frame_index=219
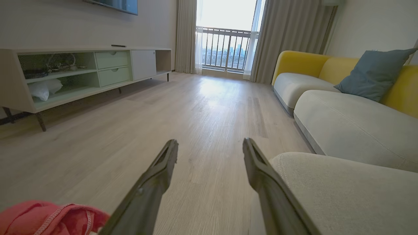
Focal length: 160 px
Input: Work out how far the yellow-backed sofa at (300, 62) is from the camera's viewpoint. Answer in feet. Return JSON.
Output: {"estimate_ft": 8.0}
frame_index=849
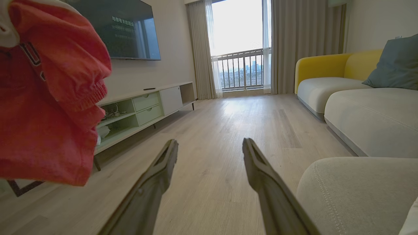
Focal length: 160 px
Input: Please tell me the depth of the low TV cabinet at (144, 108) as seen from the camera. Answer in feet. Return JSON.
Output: {"estimate_ft": 5.5}
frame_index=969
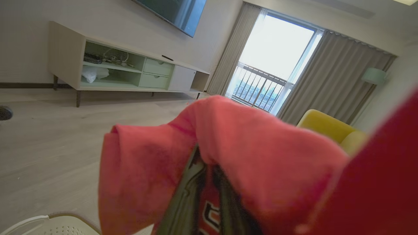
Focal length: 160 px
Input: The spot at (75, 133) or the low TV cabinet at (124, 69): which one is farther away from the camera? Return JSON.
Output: {"estimate": "low TV cabinet at (124, 69)"}
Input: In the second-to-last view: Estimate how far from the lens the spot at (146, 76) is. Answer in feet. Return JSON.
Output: {"estimate_ft": 7.4}
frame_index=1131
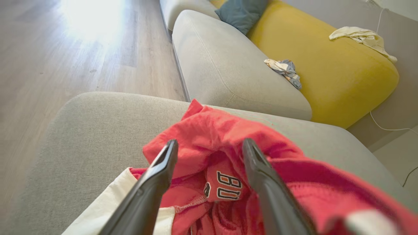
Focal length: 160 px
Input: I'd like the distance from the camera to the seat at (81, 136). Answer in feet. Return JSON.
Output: {"estimate_ft": 0.8}
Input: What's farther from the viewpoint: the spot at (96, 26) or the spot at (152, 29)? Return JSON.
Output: {"estimate": "spot at (152, 29)"}
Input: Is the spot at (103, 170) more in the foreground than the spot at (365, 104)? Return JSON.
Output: {"estimate": true}
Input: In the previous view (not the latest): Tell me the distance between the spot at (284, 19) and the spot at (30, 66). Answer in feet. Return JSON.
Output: {"estimate_ft": 12.9}
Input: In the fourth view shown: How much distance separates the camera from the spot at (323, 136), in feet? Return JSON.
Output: {"estimate_ft": 1.9}
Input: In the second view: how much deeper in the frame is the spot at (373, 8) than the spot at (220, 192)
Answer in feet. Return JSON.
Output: {"estimate_ft": 3.9}
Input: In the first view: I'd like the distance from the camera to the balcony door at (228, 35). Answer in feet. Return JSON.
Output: {"estimate_ft": 11.2}
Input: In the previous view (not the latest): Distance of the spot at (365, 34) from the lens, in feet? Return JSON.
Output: {"estimate_ft": 9.0}
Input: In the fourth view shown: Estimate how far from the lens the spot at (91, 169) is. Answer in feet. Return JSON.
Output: {"estimate_ft": 0.7}
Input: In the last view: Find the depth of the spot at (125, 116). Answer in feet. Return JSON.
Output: {"estimate_ft": 1.0}
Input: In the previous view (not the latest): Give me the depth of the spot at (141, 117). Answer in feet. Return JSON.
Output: {"estimate_ft": 4.7}
